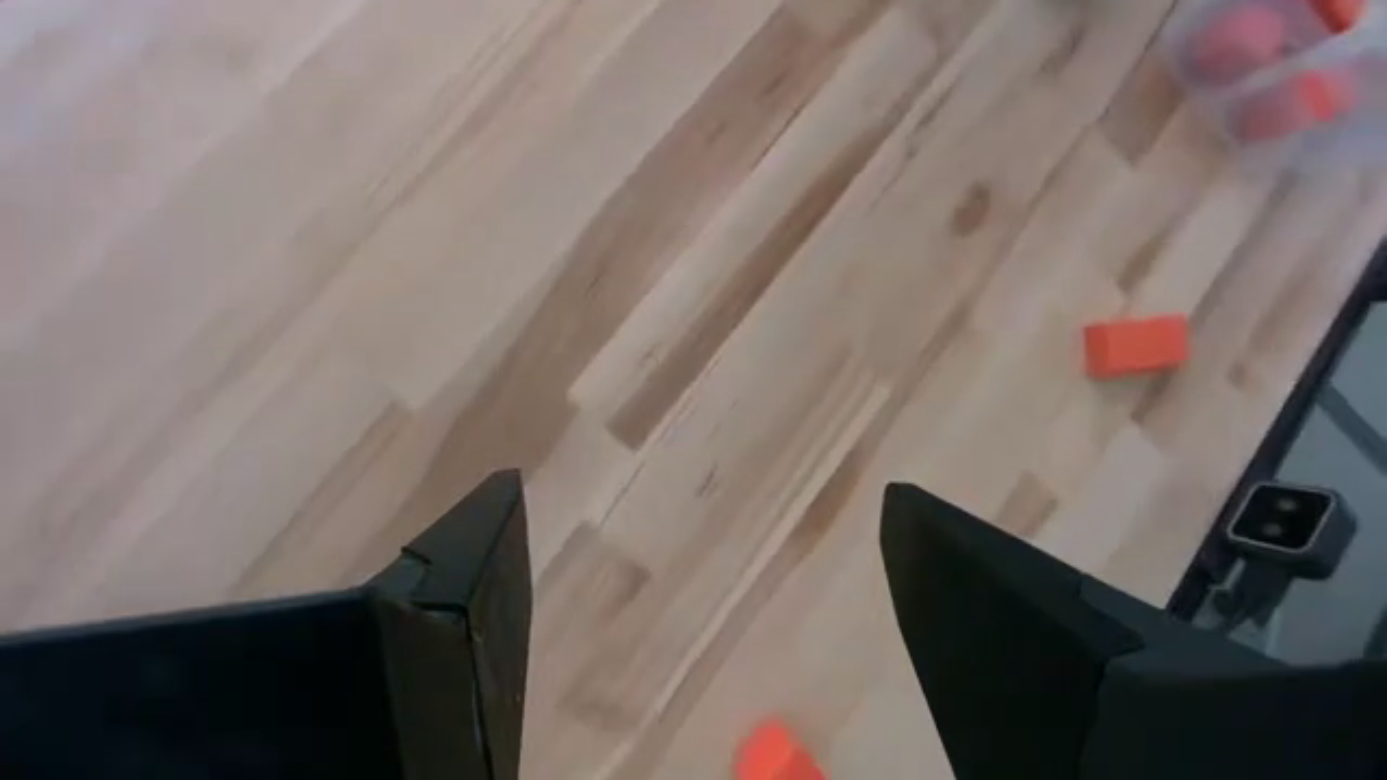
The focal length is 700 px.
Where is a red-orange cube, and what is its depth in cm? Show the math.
Position in the image: (1130, 345)
Opposite edges: (1135, 319), (1140, 370)
Apparent size = sqrt((1140 - 1135)^2 + (370 - 319)^2) = 51 px
Real size ≈ 3.0 cm
Distance from the camera = focal length * real size / apparent size = 700 * 3.0 / 51 = 41.2 cm
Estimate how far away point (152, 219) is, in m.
0.280
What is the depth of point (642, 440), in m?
0.335
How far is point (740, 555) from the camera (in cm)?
34.8
